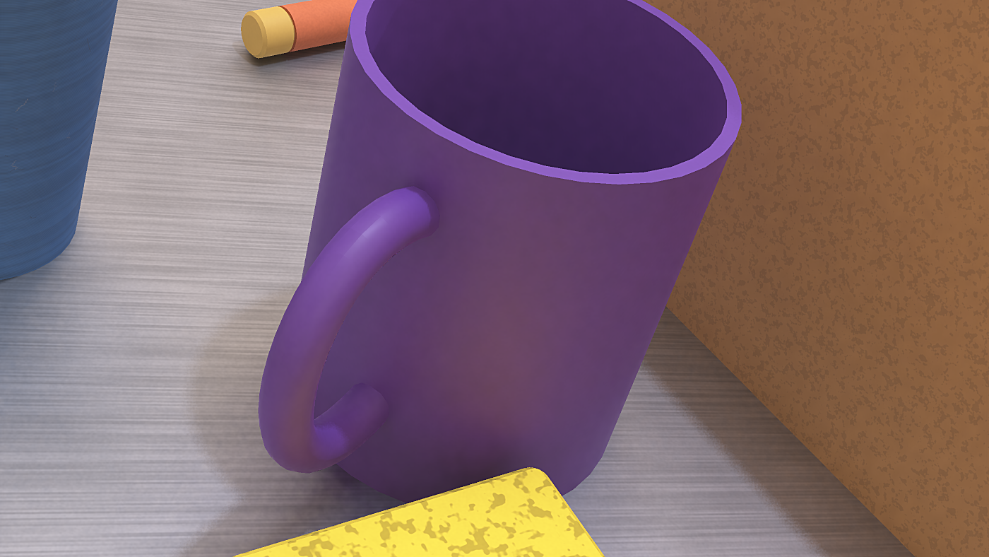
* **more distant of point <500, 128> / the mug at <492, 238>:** Point <500, 128>.
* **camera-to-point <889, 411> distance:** 12.4 in.
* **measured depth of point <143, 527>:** 10.8 in.
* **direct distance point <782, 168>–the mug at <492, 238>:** 4.1 in.
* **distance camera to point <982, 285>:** 11.3 in.
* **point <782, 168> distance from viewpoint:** 12.7 in.
